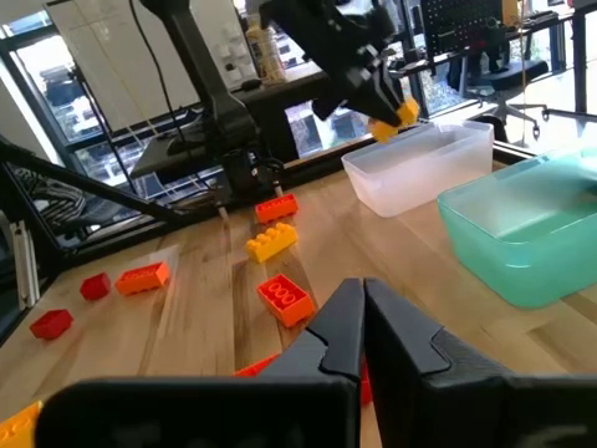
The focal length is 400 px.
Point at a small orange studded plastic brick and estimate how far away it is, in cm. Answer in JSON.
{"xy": [142, 279], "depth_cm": 53.7}
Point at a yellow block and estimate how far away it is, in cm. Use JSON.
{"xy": [277, 237], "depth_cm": 53.4}
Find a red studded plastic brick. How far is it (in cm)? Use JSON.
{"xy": [96, 286], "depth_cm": 56.2}
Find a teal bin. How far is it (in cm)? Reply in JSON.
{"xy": [537, 248], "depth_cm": 28.3}
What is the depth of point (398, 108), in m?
0.52
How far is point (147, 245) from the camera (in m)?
0.71
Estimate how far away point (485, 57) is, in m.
3.14
